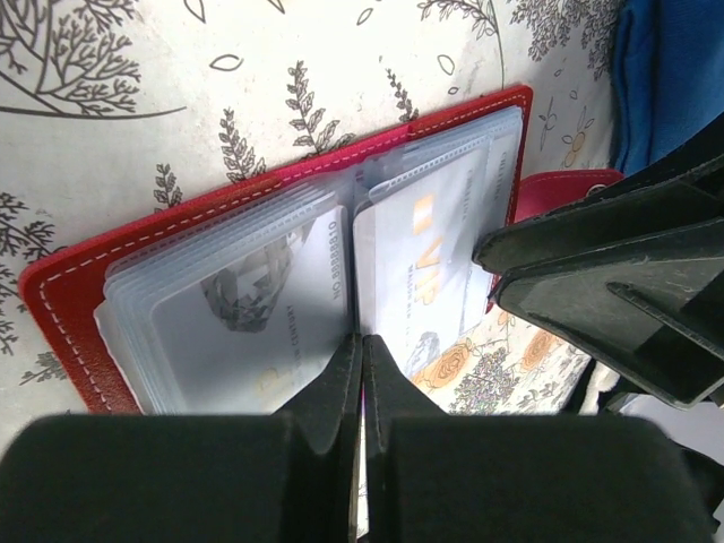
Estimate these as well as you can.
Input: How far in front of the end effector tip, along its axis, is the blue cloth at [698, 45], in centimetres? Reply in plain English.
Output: Looking down the gripper's axis, the fingertips are behind the blue cloth at [698, 45] by 10.6 centimetres.
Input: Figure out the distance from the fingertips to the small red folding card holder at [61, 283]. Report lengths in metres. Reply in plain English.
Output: The gap between the jaw tips and the small red folding card holder at [61, 283] is about 0.082 metres.
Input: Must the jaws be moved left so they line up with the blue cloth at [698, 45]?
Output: No
